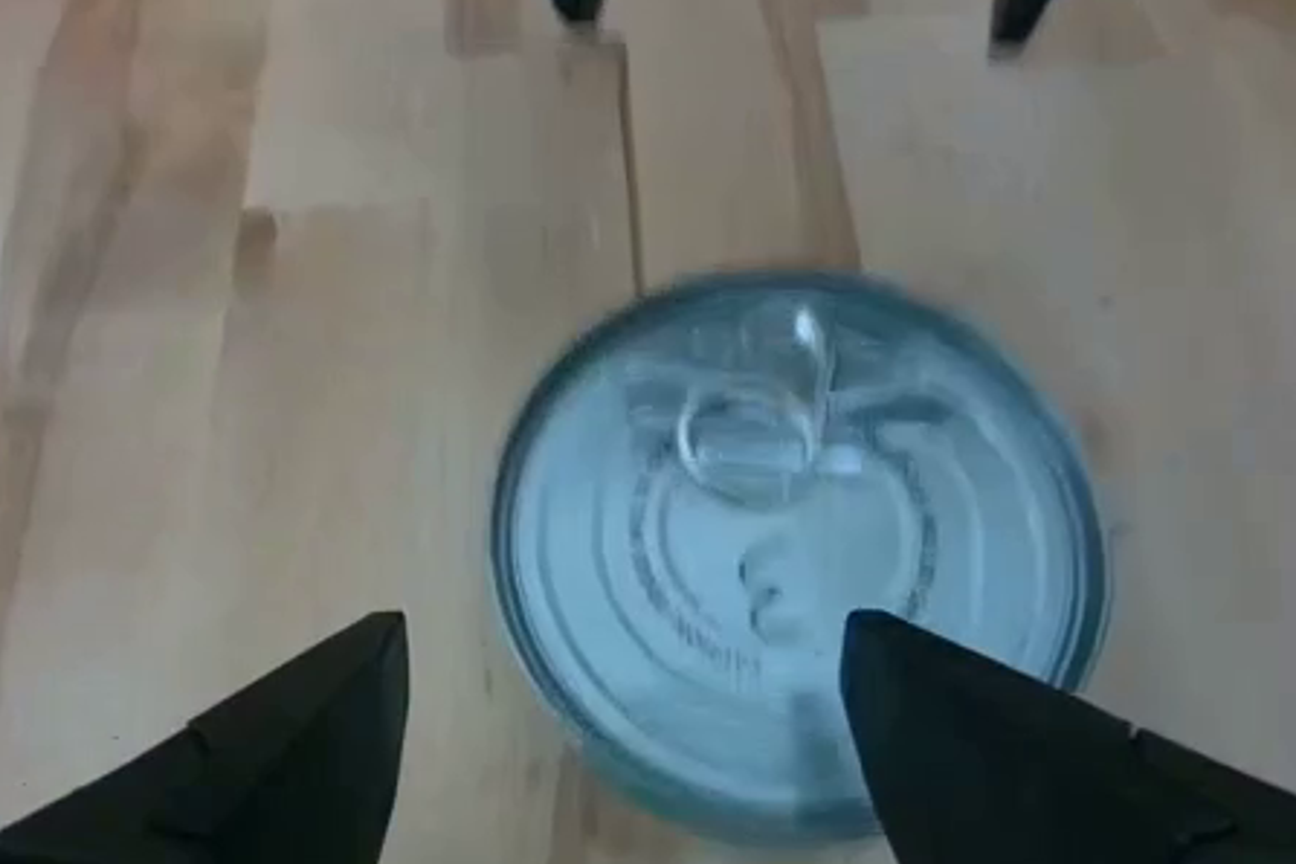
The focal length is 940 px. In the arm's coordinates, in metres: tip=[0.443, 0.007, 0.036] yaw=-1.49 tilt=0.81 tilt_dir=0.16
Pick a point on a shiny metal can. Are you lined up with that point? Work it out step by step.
Shiny metal can: pixel (790, 459)
Going straight down, the gripper lands at: (632, 687)
Gap right in the image ≈ 0.025 m
Gap up in the image ≈ 0.034 m
Image right, in the arm's axes = (cos(yaw), sin(yaw)) = (cos(-1.49), sin(-1.49)) = (0.081, -0.997)
Image up, in the arm's axes = (-sin(yaw), cos(yaw)) = (0.997, 0.081)
Move = gap right * image right + gap up * image up = 0.025 * (0.081, -0.997) + 0.034 * (0.997, 0.081) = (0.036, -0.022) m
Target = tip + move = (0.443, 0.007) + (0.036, -0.022) = (0.479, -0.015) m
Length of the move = sqrt(0.036^2 + (-0.022)^2) = 0.042 m
Lined up (within 0.02 m)? 0.042 >= 0.02, so no
